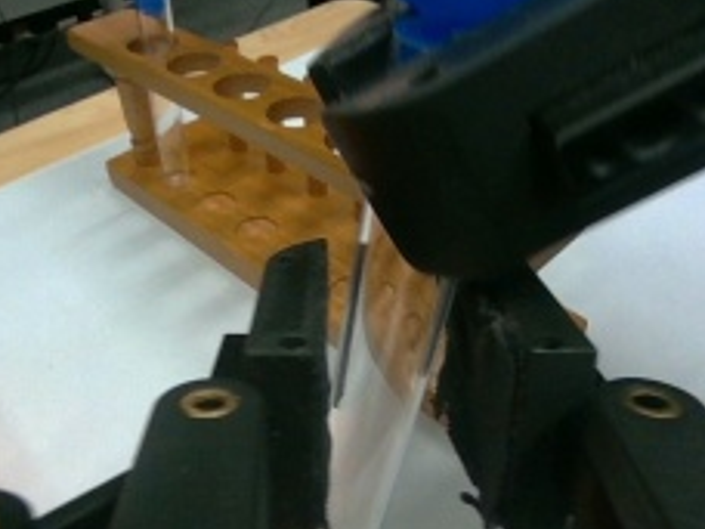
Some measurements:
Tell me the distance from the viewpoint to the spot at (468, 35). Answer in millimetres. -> 67
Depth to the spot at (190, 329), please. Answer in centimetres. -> 28
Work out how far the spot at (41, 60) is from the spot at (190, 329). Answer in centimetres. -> 196
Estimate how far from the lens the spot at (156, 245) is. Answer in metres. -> 0.32
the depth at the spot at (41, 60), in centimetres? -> 193
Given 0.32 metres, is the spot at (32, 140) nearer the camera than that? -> no
